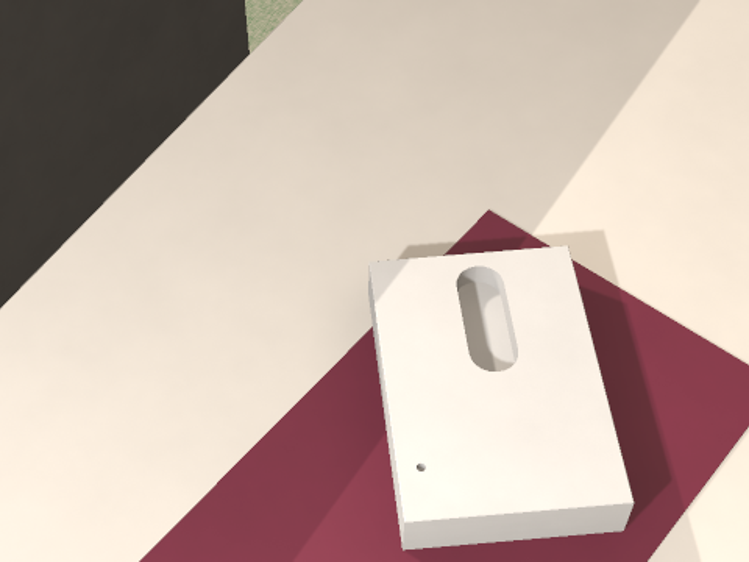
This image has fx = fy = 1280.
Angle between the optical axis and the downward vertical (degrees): 37
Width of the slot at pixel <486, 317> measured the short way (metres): 0.027
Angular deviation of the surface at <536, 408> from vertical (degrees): 90
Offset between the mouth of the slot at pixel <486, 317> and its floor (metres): 0.015
